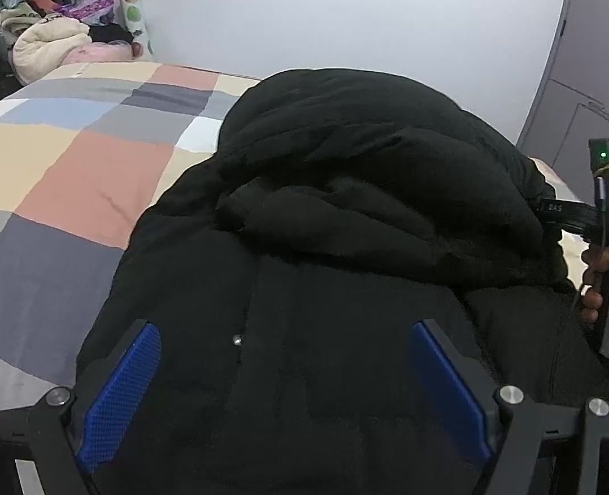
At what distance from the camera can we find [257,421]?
17.9 centimetres

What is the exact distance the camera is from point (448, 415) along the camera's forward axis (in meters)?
0.083

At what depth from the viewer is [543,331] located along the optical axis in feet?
0.924

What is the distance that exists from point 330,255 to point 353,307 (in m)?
0.047

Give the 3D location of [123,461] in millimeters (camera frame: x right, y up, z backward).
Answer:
(-101, -125, -152)

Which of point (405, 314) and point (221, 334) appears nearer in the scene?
point (221, 334)

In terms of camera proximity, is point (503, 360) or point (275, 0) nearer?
point (503, 360)

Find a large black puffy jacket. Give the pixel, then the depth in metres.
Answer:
[347,228], 0.275 metres

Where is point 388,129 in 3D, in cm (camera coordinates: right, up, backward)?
(7.4, 10.1, -28.4)

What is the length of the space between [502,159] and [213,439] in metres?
0.373

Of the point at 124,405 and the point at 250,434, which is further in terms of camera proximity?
the point at 250,434

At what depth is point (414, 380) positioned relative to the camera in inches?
8.90

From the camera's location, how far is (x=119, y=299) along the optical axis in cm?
21.8

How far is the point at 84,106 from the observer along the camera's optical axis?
0.594 metres

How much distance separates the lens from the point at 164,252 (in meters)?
0.253

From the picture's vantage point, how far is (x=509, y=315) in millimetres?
294

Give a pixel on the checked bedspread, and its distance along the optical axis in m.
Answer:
(37, 183), 0.373 m

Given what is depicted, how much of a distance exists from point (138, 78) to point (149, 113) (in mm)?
278

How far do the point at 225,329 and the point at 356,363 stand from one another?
8.8 centimetres
